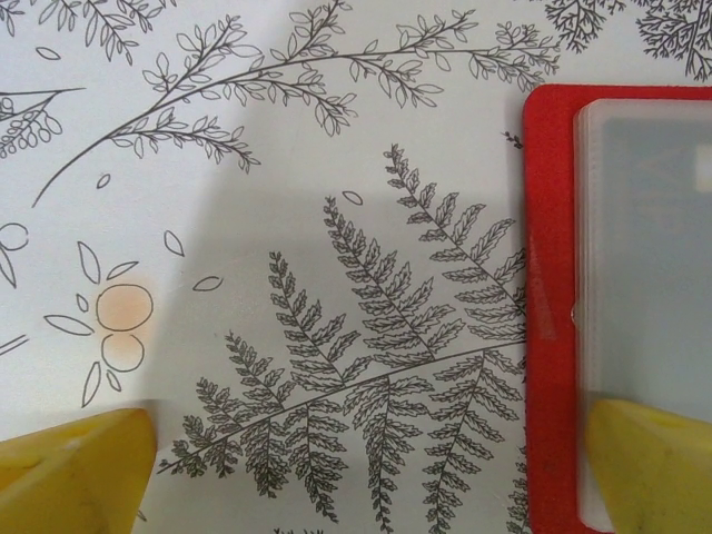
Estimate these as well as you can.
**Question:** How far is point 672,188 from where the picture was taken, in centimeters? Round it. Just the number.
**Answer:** 10

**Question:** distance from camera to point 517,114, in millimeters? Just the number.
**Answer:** 106

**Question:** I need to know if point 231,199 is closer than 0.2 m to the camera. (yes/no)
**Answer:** yes

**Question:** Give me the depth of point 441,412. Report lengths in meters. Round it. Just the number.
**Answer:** 0.10

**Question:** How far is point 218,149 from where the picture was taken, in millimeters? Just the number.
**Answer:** 102

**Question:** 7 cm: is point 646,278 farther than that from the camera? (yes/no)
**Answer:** yes

